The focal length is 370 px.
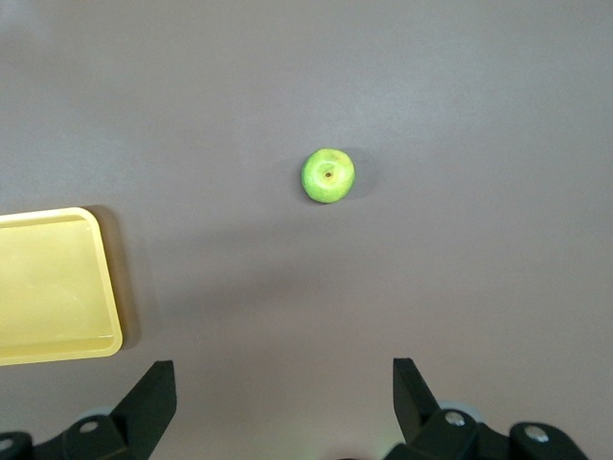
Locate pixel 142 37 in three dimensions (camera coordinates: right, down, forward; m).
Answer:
(-0.259, -0.301, 0.570)

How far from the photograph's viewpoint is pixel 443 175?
1.926 ft

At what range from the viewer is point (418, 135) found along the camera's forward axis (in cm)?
57.8

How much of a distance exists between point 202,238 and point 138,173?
0.15m

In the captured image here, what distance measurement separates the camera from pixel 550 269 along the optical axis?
60.7cm

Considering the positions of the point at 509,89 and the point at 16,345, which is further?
the point at 16,345

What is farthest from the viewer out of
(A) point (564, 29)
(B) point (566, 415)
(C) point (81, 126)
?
(B) point (566, 415)

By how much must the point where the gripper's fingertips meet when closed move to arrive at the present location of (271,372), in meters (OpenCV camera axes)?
(-0.056, 0.194, 0.502)

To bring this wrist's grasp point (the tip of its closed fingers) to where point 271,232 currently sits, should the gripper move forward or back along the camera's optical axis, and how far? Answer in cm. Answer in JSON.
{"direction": "forward", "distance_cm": 45.4}

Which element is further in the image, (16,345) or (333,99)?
(16,345)

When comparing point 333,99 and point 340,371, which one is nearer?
point 333,99

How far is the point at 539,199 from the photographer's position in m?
0.59

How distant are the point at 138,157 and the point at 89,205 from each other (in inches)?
4.78

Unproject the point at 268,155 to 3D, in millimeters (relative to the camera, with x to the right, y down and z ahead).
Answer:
(-64, -121, 594)

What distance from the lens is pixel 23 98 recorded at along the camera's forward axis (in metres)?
0.60

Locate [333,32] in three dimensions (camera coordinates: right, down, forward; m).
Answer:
(0.038, -0.300, 0.555)

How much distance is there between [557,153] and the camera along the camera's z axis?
1.877 ft

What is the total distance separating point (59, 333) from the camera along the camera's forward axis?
0.66 meters

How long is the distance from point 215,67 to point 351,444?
27.47 inches

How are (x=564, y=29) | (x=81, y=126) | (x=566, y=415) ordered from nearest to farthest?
(x=564, y=29)
(x=81, y=126)
(x=566, y=415)

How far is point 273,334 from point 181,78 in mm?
450

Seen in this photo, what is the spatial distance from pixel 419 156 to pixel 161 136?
0.41m

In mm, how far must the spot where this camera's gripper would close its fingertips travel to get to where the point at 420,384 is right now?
62

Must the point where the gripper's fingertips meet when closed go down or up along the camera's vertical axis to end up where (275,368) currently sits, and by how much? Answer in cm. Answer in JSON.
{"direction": "down", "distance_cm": 18.6}

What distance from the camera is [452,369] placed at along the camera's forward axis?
2.125ft

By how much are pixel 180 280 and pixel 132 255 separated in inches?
3.64

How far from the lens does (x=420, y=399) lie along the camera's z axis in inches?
4.59
